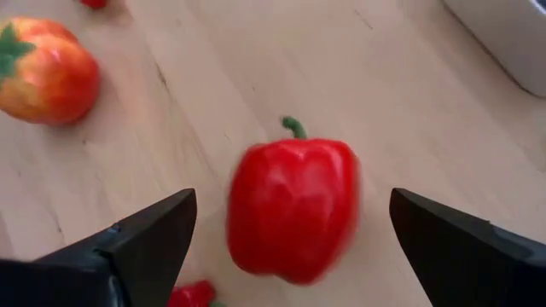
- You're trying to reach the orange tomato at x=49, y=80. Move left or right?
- left
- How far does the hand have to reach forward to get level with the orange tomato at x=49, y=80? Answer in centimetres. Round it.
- around 11 centimetres
